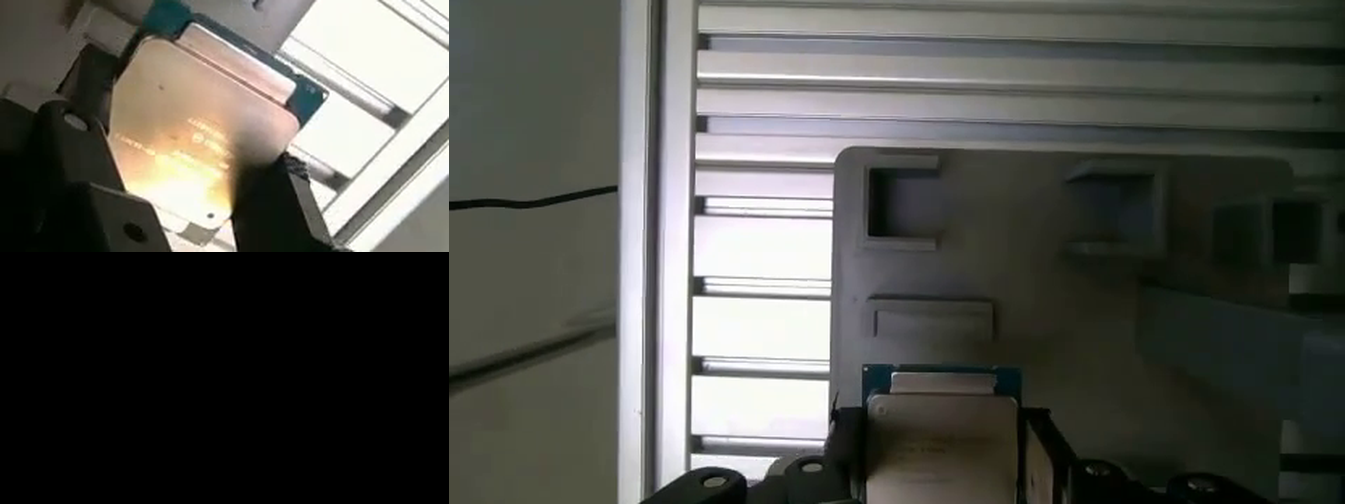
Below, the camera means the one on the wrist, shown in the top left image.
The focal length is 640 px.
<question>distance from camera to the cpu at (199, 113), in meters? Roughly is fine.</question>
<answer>0.14 meters</answer>
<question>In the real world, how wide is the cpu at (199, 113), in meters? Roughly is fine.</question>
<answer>0.04 meters</answer>
